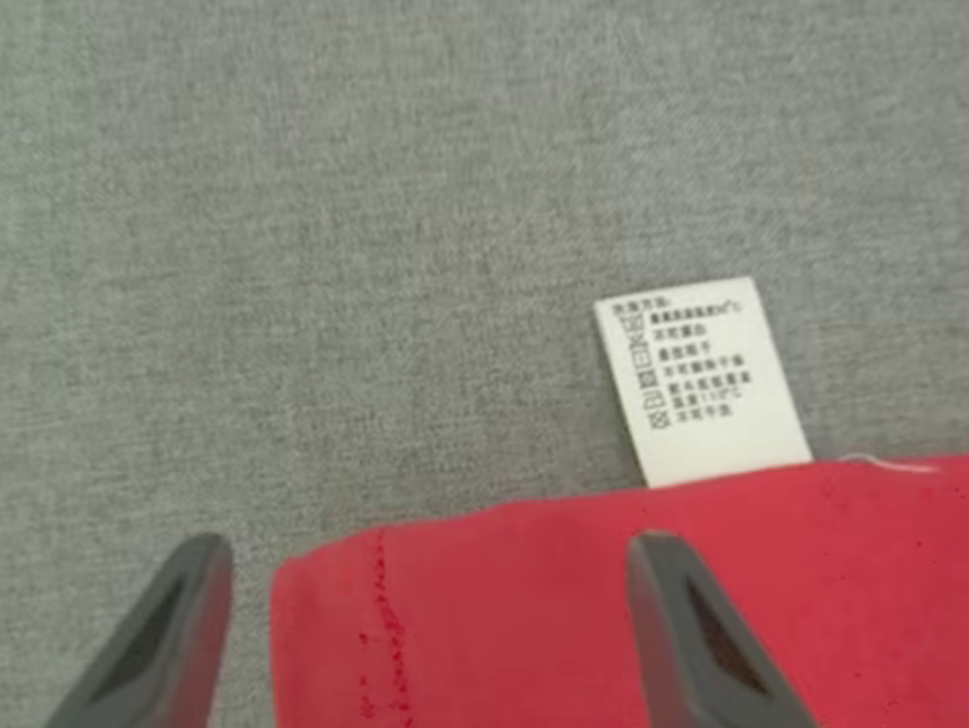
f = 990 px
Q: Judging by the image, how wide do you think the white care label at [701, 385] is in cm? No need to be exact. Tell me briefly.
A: About 2 centimetres across.
